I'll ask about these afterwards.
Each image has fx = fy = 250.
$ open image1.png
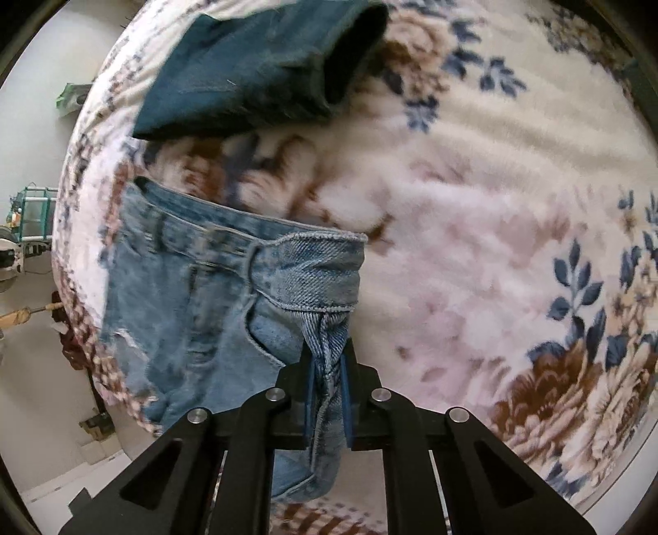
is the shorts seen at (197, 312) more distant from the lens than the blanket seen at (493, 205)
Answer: Yes
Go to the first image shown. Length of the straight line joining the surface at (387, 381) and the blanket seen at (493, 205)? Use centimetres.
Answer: 17.4 centimetres
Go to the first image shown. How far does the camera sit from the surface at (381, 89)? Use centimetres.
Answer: 17.7 centimetres
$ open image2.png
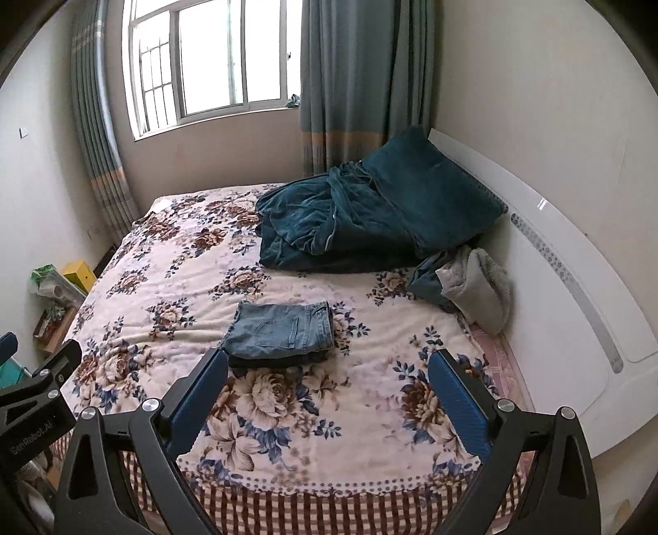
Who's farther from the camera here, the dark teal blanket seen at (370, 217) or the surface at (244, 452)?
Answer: The dark teal blanket seen at (370, 217)
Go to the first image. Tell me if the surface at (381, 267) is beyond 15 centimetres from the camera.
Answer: Yes
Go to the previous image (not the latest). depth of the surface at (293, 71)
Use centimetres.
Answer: 13.2 centimetres
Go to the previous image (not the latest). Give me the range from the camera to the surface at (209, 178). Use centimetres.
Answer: 24.4 centimetres
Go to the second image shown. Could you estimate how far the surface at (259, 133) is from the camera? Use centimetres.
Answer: 142.4 centimetres
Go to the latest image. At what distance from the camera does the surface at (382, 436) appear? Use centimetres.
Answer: 52.1 centimetres
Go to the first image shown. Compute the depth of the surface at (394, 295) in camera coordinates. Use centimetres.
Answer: 19.8 centimetres
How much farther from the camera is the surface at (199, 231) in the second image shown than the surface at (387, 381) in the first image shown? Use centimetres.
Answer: 93.5 centimetres
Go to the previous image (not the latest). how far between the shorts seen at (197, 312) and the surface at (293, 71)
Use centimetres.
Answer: 24.2 centimetres
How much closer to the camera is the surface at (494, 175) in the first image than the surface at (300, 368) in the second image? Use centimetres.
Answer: 50.2 centimetres
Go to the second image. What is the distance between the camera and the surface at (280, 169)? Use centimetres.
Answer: 161.3 centimetres
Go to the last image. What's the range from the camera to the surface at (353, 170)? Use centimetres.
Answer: 115.5 centimetres
